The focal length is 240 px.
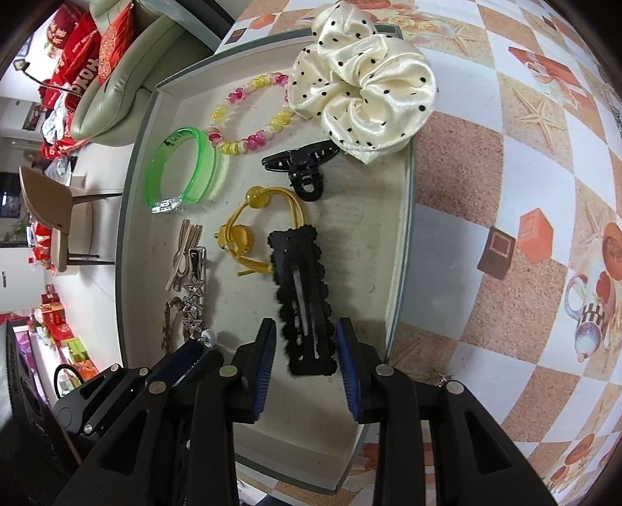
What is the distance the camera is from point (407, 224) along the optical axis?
3.56 inches

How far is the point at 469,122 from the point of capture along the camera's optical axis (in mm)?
99

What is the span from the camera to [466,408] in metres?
0.053

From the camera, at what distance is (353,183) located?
123 millimetres

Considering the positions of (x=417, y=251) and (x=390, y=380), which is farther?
(x=417, y=251)

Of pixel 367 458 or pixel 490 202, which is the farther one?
pixel 367 458

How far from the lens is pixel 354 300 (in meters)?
0.125

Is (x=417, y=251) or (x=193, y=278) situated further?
(x=193, y=278)

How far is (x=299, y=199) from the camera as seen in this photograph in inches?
5.19

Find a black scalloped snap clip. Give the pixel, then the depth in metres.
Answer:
(304,296), 0.124 metres

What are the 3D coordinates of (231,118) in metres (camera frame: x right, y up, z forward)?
(-0.055, 0.111, 0.149)

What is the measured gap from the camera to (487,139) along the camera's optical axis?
0.314 feet

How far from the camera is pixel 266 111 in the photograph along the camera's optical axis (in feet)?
0.457

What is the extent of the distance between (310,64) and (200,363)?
0.189 metres

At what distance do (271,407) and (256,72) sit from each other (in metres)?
0.250

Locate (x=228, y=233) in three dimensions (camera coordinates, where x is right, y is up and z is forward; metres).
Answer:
(-0.046, 0.019, 0.137)

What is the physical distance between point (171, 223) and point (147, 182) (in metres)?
0.048

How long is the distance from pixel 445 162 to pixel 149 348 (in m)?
0.279
